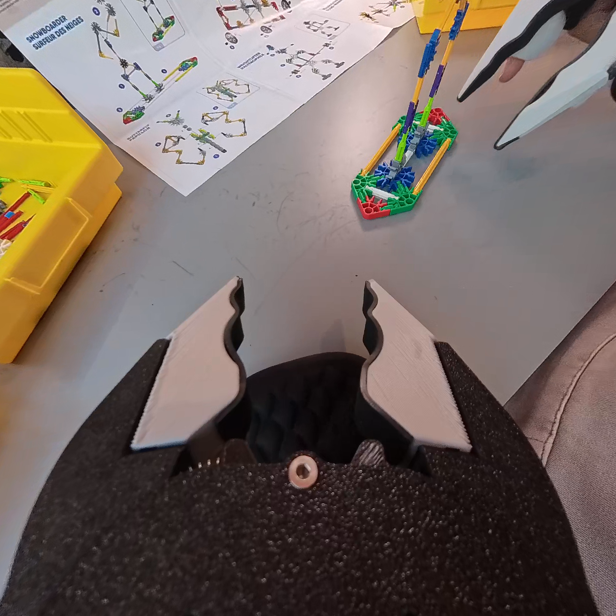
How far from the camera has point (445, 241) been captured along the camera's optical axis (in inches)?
8.81

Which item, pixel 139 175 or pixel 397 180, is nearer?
pixel 397 180

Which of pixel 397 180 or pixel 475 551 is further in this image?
pixel 397 180

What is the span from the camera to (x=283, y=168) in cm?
27.7

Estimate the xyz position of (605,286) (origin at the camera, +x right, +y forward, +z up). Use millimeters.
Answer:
(225, 195, 16)

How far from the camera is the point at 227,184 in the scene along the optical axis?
274 mm

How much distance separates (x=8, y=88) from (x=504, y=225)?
419mm

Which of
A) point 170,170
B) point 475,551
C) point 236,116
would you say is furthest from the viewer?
point 236,116

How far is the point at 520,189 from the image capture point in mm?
239

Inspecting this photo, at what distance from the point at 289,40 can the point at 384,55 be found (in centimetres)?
14.7

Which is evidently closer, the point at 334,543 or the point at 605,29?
the point at 334,543

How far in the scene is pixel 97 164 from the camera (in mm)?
231

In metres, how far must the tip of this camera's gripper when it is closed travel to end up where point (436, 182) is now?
0.191

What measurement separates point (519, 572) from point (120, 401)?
0.090 metres

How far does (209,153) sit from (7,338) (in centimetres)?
25.2

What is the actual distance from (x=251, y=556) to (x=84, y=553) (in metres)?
0.029

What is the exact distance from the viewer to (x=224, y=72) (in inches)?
14.13

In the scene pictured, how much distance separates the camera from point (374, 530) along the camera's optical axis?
0.145 ft

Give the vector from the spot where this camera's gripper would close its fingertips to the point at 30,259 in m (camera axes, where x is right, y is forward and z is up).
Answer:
(-0.209, 0.042, 0.022)

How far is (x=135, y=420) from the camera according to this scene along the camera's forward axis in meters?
0.065

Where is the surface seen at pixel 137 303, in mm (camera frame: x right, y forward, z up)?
(-148, 224, 4)

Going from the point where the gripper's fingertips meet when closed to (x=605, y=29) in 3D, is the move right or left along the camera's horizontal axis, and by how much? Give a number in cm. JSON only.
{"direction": "right", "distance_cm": 19.1}

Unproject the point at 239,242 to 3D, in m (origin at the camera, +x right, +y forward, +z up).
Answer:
(-0.064, 0.242, 0.061)

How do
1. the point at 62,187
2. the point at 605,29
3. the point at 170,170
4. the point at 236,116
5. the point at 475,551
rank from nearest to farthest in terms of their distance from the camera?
the point at 475,551
the point at 605,29
the point at 62,187
the point at 170,170
the point at 236,116

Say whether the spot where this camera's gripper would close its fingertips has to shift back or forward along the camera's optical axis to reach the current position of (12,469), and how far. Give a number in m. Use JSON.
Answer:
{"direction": "forward", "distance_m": 0.026}

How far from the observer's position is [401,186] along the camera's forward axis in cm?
24.2

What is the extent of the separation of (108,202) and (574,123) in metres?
0.482
